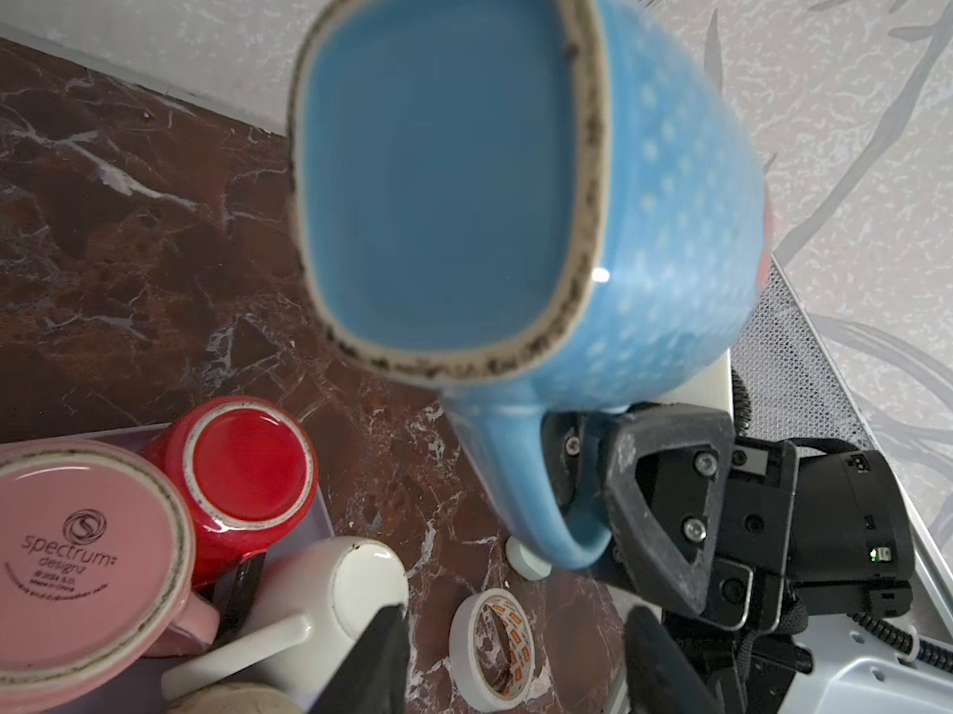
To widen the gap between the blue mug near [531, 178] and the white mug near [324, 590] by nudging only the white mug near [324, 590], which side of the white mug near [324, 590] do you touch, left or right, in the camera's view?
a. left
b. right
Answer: b
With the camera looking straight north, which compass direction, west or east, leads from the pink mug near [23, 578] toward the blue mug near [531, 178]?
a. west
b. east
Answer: b
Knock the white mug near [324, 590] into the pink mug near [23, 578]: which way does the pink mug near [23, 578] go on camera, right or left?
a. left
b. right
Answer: a
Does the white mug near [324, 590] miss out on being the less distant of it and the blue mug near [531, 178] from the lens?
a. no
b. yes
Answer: b
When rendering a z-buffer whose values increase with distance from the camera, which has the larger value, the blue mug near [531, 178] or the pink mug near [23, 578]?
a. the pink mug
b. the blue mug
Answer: a
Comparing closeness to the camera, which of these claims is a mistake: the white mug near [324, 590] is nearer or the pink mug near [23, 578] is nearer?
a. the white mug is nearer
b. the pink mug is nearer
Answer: a
